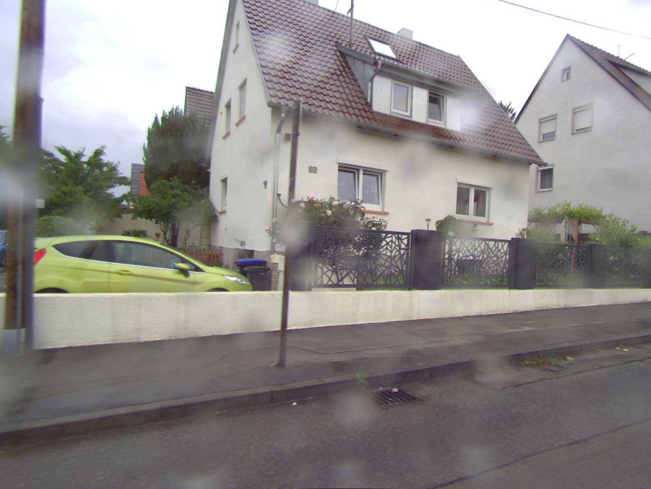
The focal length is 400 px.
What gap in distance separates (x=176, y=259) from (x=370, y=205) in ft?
20.2

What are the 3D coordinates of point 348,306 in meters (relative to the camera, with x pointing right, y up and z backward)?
(0.40, -1.02, -6.88)

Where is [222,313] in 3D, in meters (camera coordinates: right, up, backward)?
(-1.50, -0.97, -5.98)

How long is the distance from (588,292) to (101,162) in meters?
17.5

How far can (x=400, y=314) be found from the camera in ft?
23.8

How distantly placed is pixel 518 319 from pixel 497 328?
0.82 meters

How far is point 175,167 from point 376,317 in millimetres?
13801

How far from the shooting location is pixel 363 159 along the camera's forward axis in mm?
11546

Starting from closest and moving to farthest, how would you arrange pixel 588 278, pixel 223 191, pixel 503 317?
pixel 503 317, pixel 588 278, pixel 223 191

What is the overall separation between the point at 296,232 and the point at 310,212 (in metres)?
1.42

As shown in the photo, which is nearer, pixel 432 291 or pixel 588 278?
pixel 432 291

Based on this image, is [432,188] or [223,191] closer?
[432,188]

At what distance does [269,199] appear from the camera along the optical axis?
34.0 ft

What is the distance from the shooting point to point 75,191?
49.6 feet

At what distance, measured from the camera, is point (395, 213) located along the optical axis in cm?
1207

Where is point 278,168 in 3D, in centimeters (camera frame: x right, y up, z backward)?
(-120, 189, -1047)

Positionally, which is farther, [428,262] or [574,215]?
[574,215]

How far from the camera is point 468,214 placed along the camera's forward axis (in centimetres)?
1352

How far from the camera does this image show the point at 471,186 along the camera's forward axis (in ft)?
44.7

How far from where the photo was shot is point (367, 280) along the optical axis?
28.7ft

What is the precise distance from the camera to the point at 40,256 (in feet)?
21.4

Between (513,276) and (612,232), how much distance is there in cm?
724

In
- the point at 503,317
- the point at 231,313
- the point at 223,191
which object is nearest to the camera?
the point at 231,313
